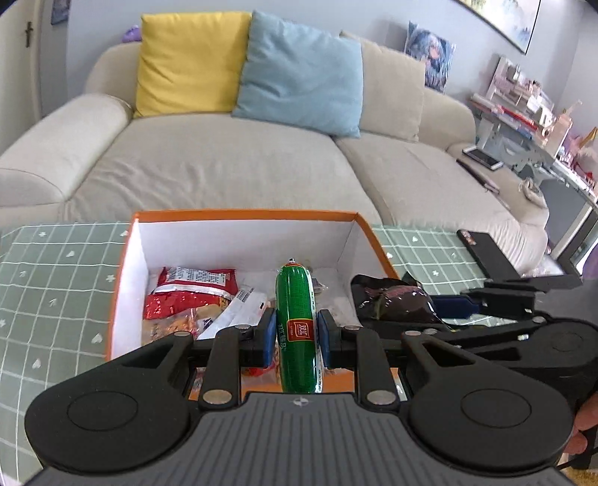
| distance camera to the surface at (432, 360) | 7 centimetres |
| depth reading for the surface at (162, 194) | 50 centimetres |
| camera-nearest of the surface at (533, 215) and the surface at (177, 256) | the surface at (177, 256) |
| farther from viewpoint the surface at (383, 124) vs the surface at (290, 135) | the surface at (383, 124) |
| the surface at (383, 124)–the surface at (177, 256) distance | 97 centimetres |
